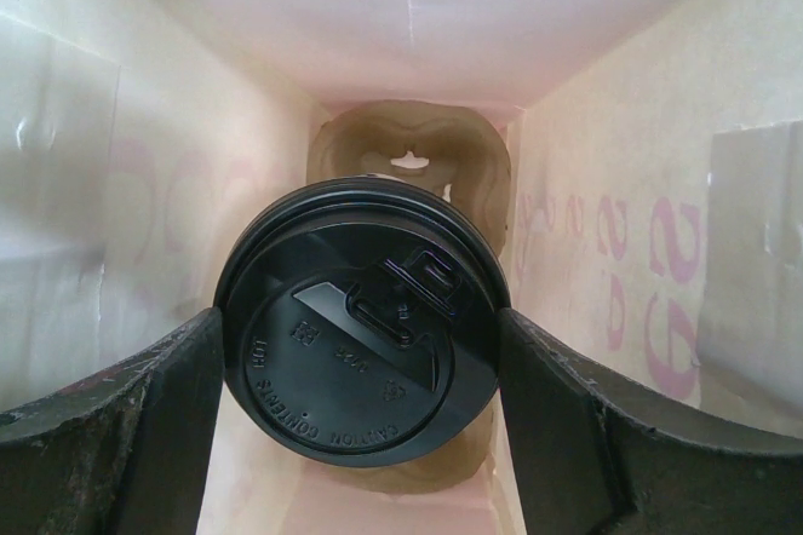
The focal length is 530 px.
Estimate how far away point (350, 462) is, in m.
0.15
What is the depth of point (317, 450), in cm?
15.1
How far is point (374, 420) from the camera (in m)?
0.15
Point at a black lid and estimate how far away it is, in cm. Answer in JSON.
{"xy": [361, 298], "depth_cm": 13.6}
